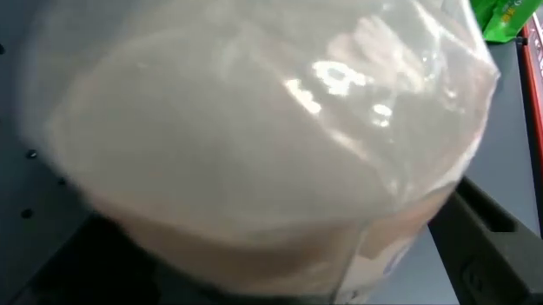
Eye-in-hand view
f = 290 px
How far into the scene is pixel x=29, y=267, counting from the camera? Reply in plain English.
Close to 15.8 cm.

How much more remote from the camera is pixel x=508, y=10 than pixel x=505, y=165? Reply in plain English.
I'd say 10.0 cm.

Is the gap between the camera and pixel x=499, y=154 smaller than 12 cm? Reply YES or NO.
NO

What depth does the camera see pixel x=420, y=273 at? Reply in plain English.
Depth: 18.3 cm.

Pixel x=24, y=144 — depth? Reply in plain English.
Close to 18.3 cm.

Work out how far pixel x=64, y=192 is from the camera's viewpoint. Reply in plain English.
Its depth is about 17.9 cm.

